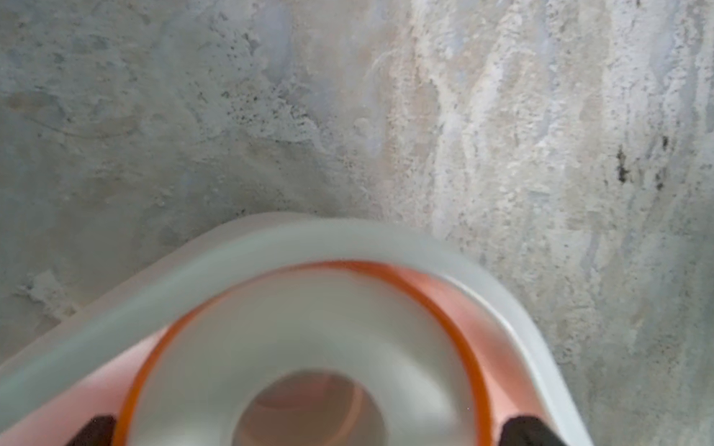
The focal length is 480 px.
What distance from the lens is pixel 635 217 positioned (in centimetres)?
18.6

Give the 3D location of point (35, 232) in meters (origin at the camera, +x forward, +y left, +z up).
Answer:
(0.129, 0.090, -0.002)

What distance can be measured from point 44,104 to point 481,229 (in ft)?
0.455

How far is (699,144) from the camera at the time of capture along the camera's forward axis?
18.7 centimetres

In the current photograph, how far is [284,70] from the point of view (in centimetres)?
13.9

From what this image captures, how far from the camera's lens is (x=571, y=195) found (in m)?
0.176

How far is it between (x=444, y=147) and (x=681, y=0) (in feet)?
0.329

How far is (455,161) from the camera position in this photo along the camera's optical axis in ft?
0.527

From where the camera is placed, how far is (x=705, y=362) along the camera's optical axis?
0.210 metres

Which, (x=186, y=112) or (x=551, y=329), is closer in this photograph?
(x=186, y=112)

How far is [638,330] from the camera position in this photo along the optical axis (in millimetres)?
197

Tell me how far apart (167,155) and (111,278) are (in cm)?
3.7

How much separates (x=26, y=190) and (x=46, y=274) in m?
0.023

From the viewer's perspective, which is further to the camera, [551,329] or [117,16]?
[551,329]

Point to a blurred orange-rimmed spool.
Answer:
(304, 318)

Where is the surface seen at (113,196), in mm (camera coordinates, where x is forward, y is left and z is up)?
(132, 70, 7)

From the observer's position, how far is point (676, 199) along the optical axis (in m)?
0.189

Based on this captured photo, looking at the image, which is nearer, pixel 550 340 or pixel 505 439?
pixel 505 439
